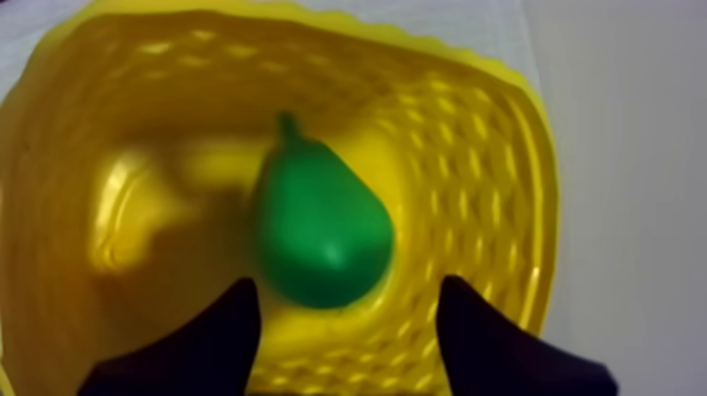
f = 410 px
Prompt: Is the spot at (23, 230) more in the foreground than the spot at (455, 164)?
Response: yes

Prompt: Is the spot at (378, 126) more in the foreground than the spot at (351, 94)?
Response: no

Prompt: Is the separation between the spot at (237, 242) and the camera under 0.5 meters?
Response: yes

